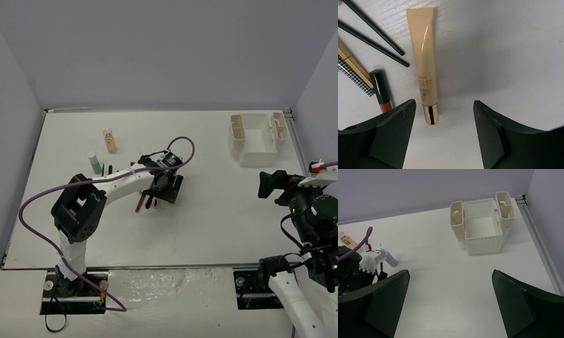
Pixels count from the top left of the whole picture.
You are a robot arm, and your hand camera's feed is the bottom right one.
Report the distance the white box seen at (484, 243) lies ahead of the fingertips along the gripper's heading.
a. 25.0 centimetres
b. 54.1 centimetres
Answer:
a. 25.0 centimetres
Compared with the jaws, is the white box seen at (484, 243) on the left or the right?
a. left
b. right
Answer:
b. right
